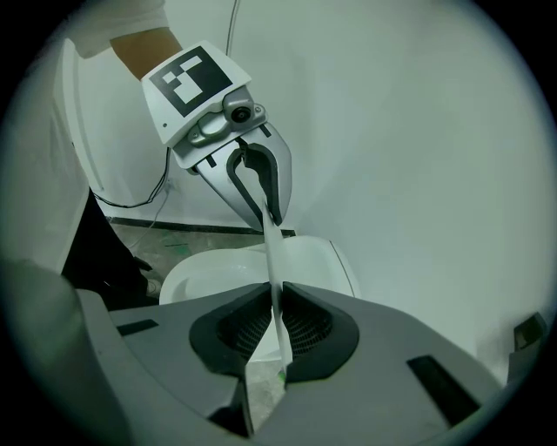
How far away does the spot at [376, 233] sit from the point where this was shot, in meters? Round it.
0.51 meters
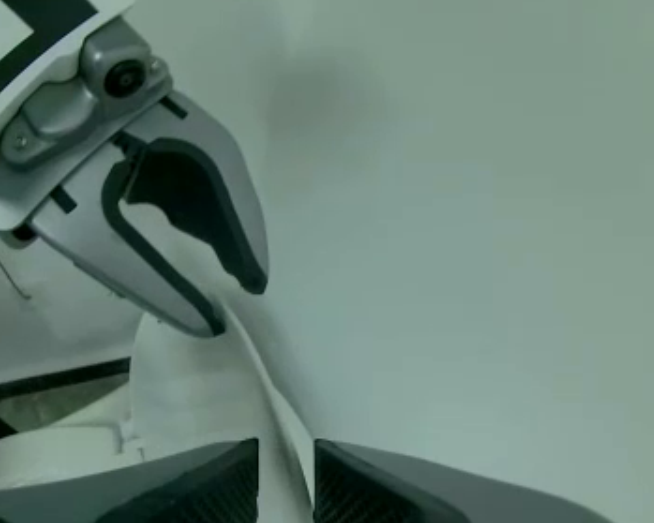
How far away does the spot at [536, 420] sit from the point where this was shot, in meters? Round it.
0.26 meters
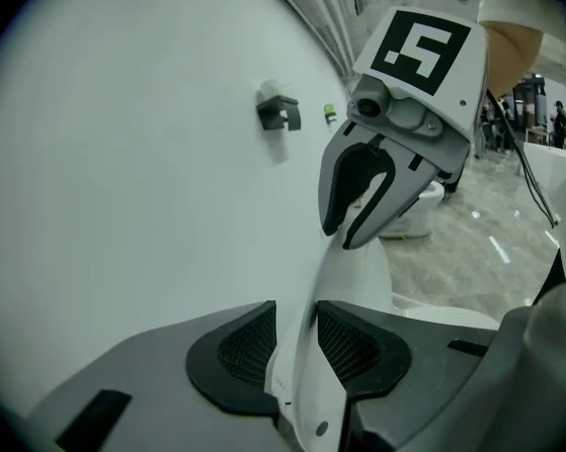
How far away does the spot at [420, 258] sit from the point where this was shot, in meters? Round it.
0.84 meters
